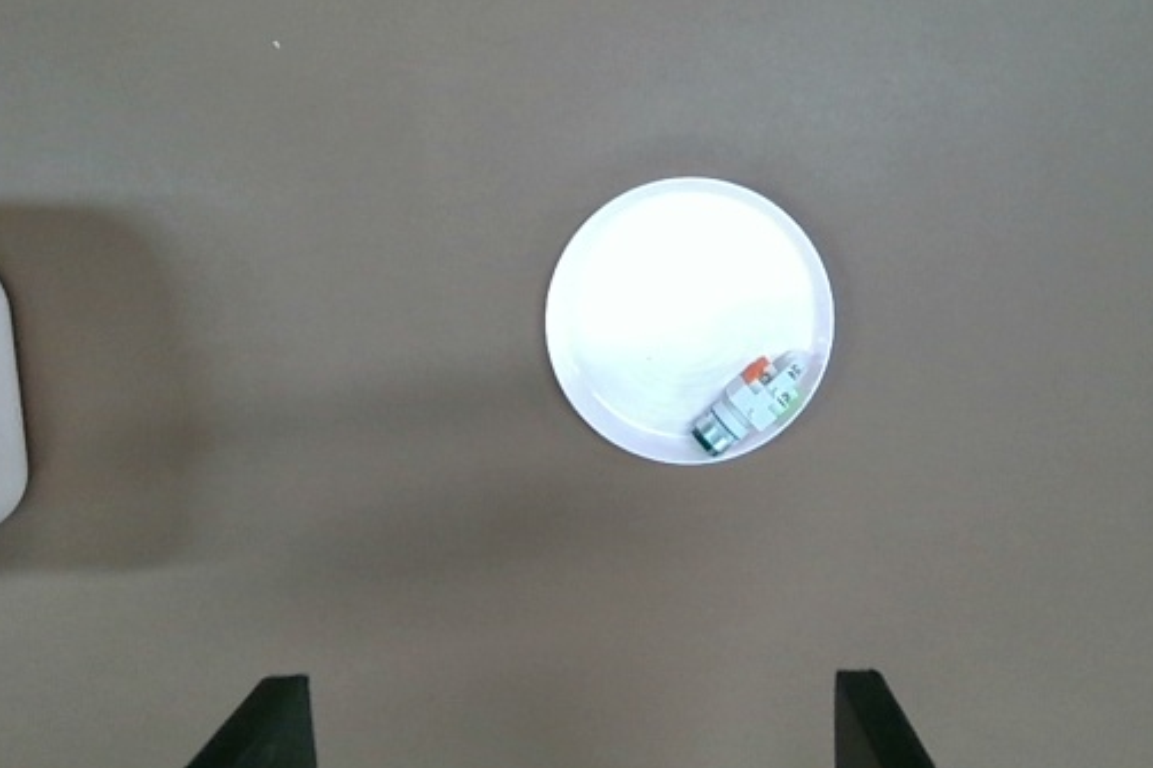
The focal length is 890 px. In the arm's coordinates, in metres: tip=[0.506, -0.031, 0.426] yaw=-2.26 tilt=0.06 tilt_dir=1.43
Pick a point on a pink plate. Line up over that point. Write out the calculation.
Pink plate: at (652, 306)
Where the gripper would land: (644, 360)
Gap right in the image ≈ 0.004 m
Gap up in the image ≈ 0.036 m
Image right, in the arm's axes = (cos(yaw), sin(yaw)) = (cos(-2.26), sin(-2.26)) = (-0.636, -0.772)
Image up, in the arm's axes = (-sin(yaw), cos(yaw)) = (0.772, -0.636)
Move = gap right × image right + gap up × image up = 0.004 × (-0.636, -0.772) + 0.036 × (0.772, -0.636) = (0.025, -0.026) m
New position = tip + move = (0.506, -0.031) + (0.025, -0.026) = (0.531, -0.057) m
Distance to move = √(0.025² + (-0.026)²) = 0.036 m
Lined up before moving (within 0.02 m)? 0.036 ≥ 0.02, so no
